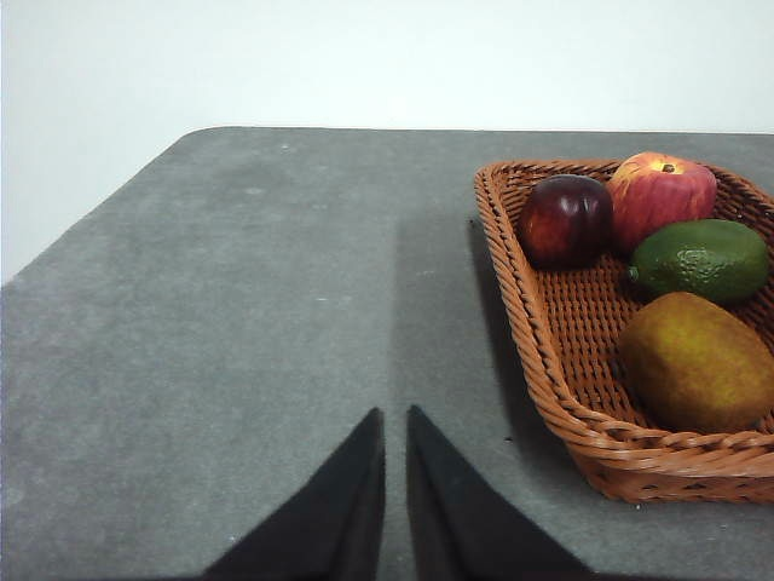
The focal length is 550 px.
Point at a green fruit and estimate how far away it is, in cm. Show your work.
Location: (699, 368)
Opposite edges: (648, 407), (746, 326)
Size in the image = √((746 − 648)² + (407 − 326)²) = 127 px
Actual size ≈ 5.8 cm
Distance from the camera = focal length × actual size ÷ size in the image = 550 × 5.8 ÷ 127 = 25.1 cm
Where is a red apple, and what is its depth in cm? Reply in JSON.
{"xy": [657, 190], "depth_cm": 35.8}
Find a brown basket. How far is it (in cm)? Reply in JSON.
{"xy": [569, 317], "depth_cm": 34.3}
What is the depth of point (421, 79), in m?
0.682
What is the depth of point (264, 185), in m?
0.553
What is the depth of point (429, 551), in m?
0.094
